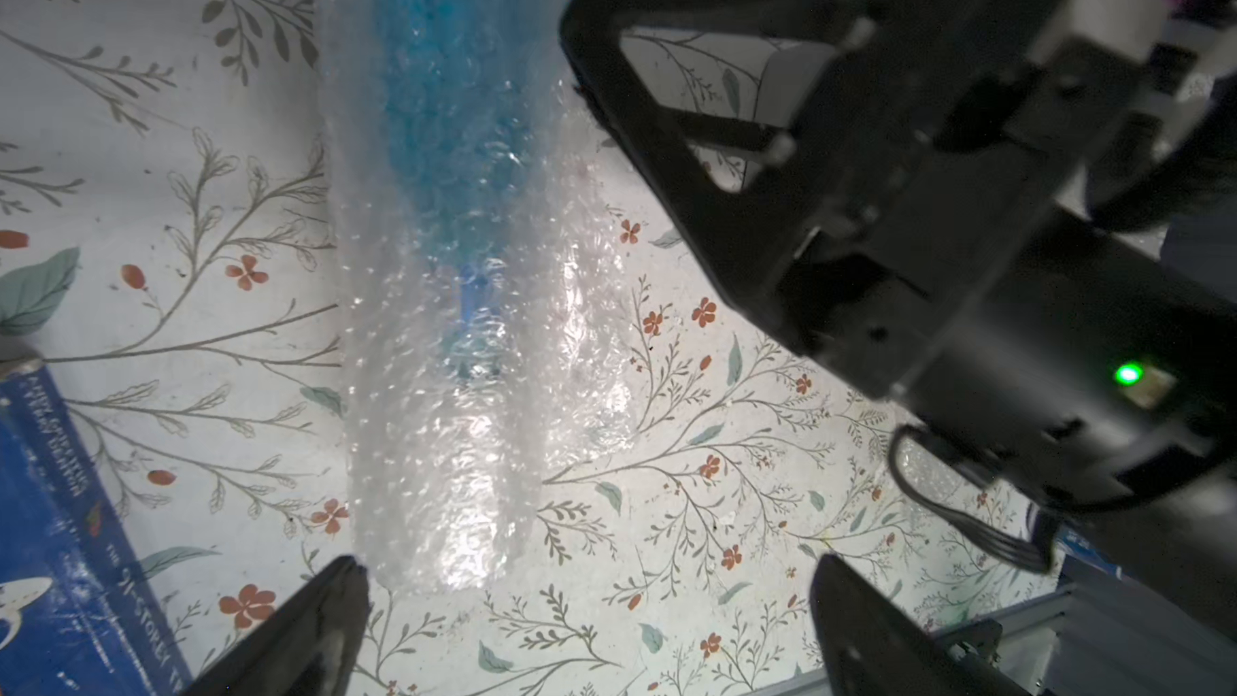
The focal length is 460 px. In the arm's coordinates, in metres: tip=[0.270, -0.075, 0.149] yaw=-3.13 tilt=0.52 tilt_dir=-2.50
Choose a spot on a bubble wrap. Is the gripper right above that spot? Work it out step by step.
Bubble wrap: at (486, 354)
Where the gripper would land: (498, 440)
Offset right in the image ~ -0.004 m
Offset up in the image ~ 0.029 m
Image right, in the arm's axes = (cos(yaw), sin(yaw)) = (cos(-3.13), sin(-3.13)) = (-1.000, -0.012)
Image up, in the arm's axes = (-sin(yaw), cos(yaw)) = (0.012, -1.000)
Move = offset right * image right + offset up * image up = -0.004 * (-1.000, -0.012) + 0.029 * (0.012, -1.000) = (0.004, -0.029) m
New position = tip + move = (0.270, -0.075) + (0.004, -0.029) = (0.274, -0.104) m
Distance to move = sqrt(0.004**2 + (-0.029)**2) = 0.029 m
Lined up (within 0.02 m)? 0.029 >= 0.02, so no
